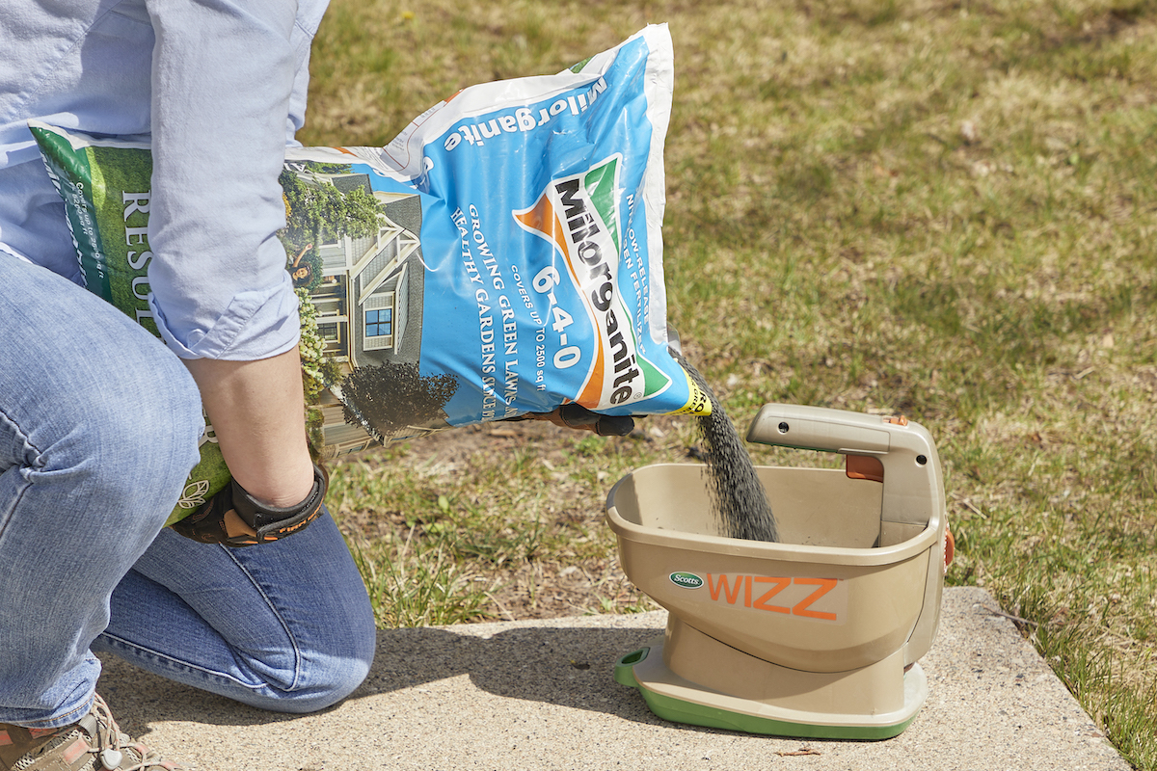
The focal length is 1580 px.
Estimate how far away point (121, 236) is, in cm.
122.4
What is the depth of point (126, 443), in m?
1.208
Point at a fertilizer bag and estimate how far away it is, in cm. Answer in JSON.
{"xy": [447, 256], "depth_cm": 131.9}
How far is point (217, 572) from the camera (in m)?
1.495
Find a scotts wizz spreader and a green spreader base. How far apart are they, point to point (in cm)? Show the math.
Scotts wizz spreader: at (793, 590), depth ≈ 143.0 cm
Green spreader base: at (758, 714), depth ≈ 149.1 cm
Difference in the image plane ≈ 12.9 cm
Depth difference = 149.1 - 143.0 = 6.1 cm
Straight-line distance = √(difference in the image plane² + depth difference²) = √(12.9² + 6.1²) = 14.3 cm
